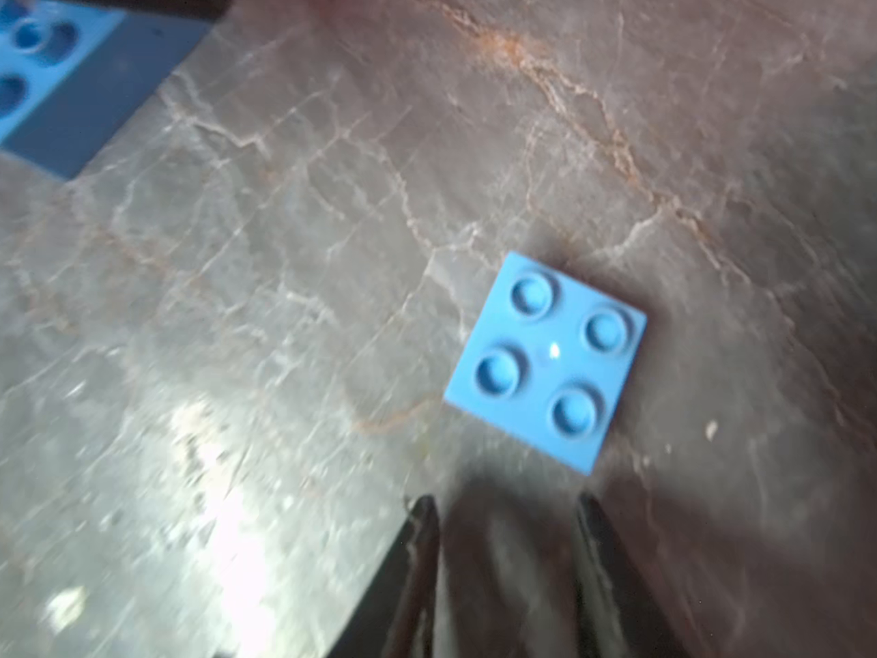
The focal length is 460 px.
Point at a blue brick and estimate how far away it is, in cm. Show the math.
Pixel: (538, 378)
Edge pixels: (515, 436), (585, 285)
Apparent span = √((585 - 515)² + (436 - 285)²) = 166 px
Physical span ≈ 3.1 cm
Depth = focal length · physical span / apparent span = 460 · 3.1 / 166 = 8.6 cm
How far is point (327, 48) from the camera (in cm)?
13.2
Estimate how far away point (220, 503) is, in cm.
10.4
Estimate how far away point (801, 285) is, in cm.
11.6
